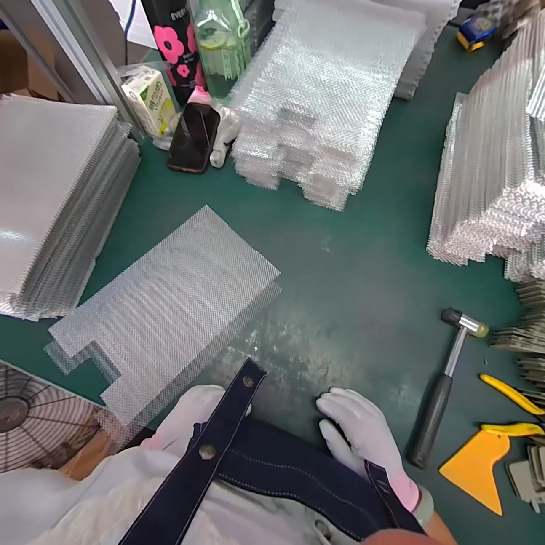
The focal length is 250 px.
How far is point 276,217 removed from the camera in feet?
1.58

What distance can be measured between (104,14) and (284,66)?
549 millimetres

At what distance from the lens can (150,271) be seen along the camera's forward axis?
42.3cm

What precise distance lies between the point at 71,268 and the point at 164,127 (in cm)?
32.9

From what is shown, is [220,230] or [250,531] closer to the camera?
[250,531]

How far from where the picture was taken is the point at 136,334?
40.2 cm

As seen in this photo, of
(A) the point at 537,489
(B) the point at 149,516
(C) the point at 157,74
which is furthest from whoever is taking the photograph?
(C) the point at 157,74

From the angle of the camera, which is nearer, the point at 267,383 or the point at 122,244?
the point at 267,383

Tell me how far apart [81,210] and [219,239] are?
0.716 feet

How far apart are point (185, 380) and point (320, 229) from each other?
344 millimetres

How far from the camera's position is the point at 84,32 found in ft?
1.20

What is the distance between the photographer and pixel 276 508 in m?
0.20

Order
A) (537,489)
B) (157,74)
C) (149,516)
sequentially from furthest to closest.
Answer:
(157,74), (537,489), (149,516)

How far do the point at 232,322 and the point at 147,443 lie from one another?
0.636ft

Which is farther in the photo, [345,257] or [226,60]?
[226,60]

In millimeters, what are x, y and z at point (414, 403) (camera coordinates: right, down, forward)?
(214, 197, 376)

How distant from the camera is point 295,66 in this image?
363 mm

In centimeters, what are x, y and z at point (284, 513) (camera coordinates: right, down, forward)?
(1.0, 19.1, 19.8)

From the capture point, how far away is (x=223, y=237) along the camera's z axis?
18.06 inches

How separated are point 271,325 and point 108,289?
283 mm

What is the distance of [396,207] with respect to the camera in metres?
0.49

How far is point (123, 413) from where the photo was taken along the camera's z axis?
370mm

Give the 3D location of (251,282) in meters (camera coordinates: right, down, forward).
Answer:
(-0.036, 0.017, 0.434)
